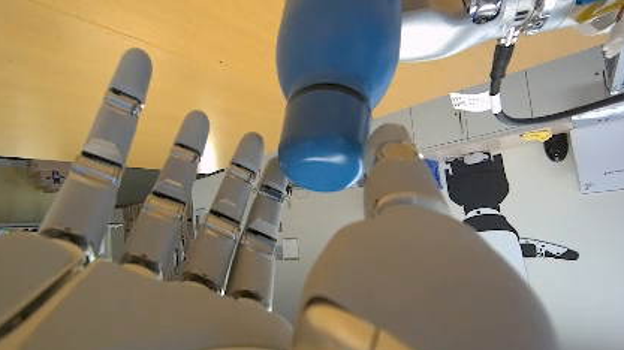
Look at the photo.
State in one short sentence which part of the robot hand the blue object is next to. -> The blue object is next to the robot hand's thumb.
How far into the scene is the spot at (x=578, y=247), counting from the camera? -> About 3.23m.
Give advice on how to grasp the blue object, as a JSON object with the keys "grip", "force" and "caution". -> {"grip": "wrap the fingers and thumb around the sides", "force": "gentle but firm", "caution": "the smooth, rounded surface may slip"}
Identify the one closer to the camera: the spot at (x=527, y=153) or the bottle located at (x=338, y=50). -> The bottle located at (x=338, y=50).
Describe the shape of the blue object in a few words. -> Rounded cylinder with a narrower end
